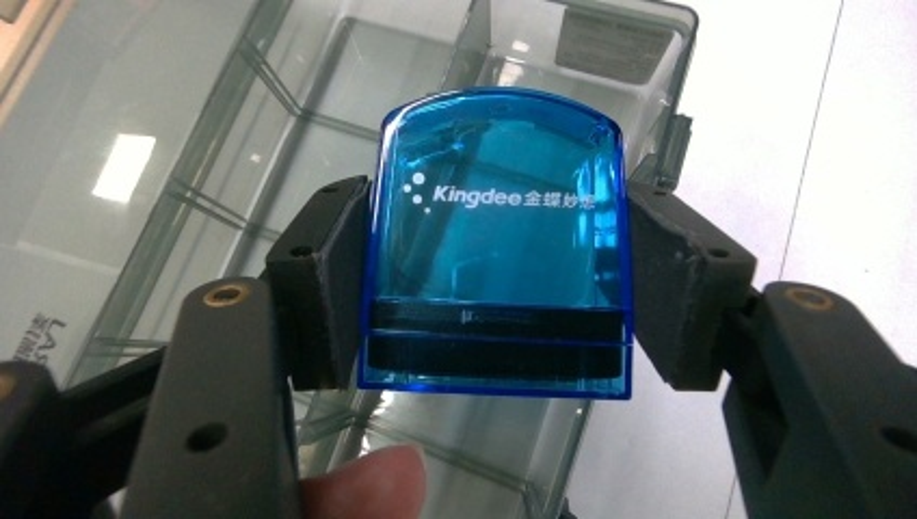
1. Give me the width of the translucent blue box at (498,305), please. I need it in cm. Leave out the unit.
5.1
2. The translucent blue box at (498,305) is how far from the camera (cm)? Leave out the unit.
9.0
